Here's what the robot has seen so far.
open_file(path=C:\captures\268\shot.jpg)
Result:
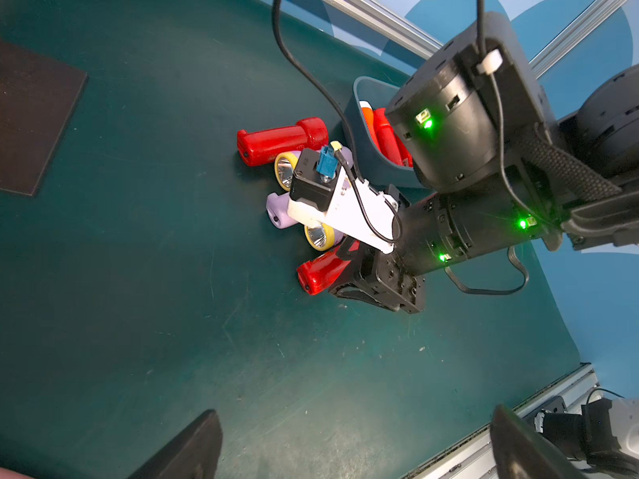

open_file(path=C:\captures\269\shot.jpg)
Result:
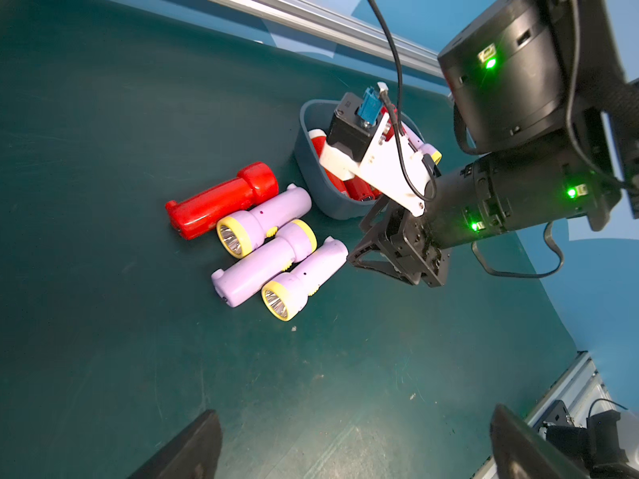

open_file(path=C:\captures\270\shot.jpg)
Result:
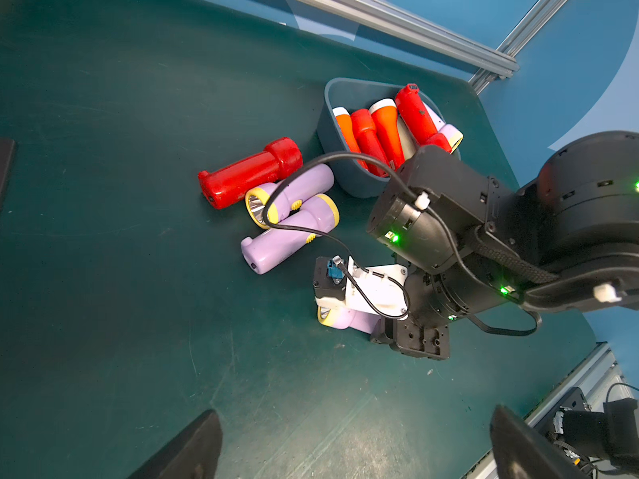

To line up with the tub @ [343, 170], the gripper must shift left.
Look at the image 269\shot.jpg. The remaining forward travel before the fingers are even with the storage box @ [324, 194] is 30.0 cm.
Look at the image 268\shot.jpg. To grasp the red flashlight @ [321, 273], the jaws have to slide left.
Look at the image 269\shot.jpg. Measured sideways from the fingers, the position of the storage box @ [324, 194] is 4.4 cm left.
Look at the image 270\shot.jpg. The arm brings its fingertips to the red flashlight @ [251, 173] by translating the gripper 12.1 cm left, 2.4 cm up and 25.1 cm forward.
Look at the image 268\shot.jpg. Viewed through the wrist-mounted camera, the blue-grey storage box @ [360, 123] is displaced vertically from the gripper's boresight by 6.6 cm up.
